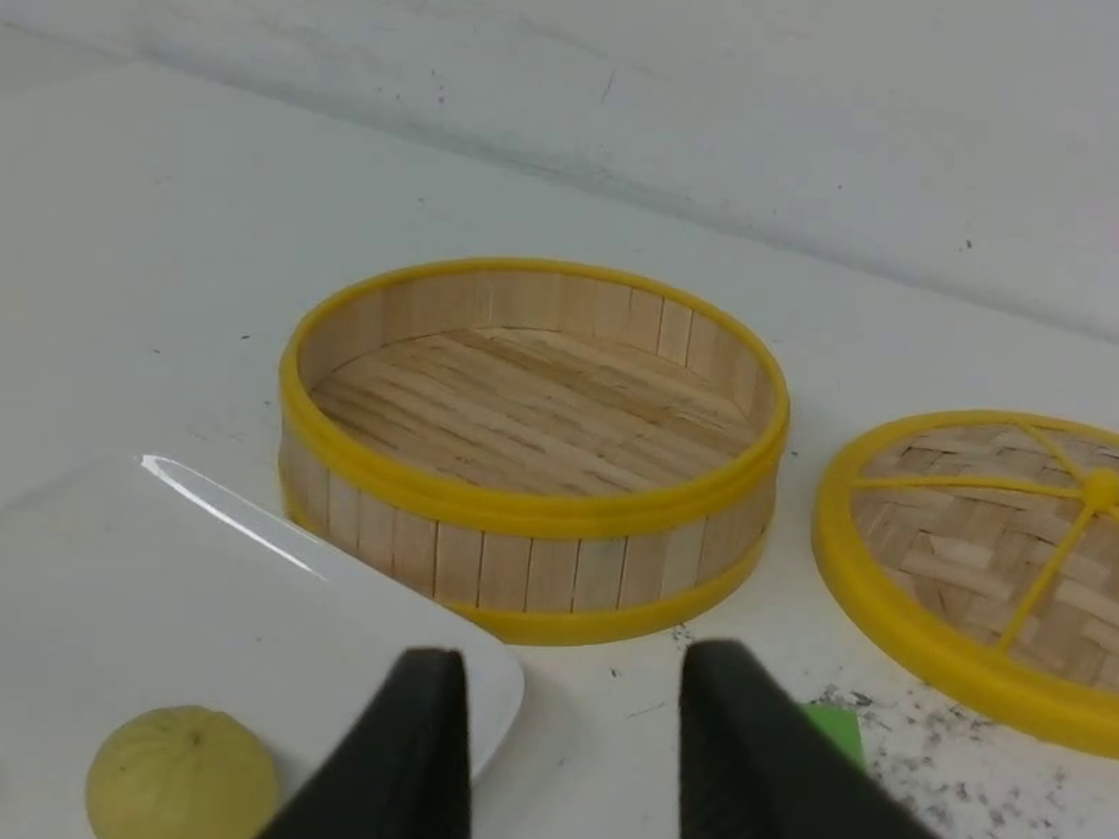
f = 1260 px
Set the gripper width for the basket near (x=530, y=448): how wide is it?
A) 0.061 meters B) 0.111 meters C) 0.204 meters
C) 0.204 meters
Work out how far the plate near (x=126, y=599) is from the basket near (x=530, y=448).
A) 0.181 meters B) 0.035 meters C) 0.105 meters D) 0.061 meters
A) 0.181 meters
